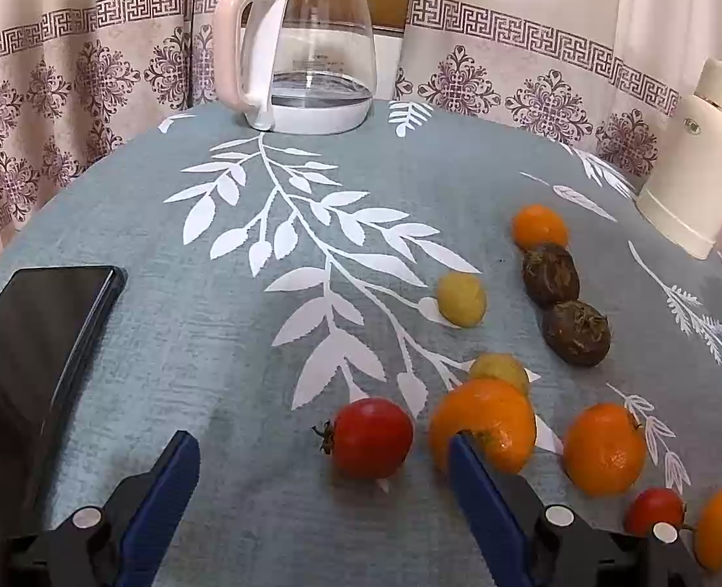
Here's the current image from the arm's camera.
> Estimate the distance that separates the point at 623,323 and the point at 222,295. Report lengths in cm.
25.0 centimeters
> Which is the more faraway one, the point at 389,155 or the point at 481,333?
My answer is the point at 389,155.
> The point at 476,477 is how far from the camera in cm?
Around 9.1 centimeters.
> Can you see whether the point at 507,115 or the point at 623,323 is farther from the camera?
That's the point at 507,115.
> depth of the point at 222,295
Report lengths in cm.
18.8 centimeters, roughly.
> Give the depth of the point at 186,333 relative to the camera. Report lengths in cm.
16.7 centimeters.
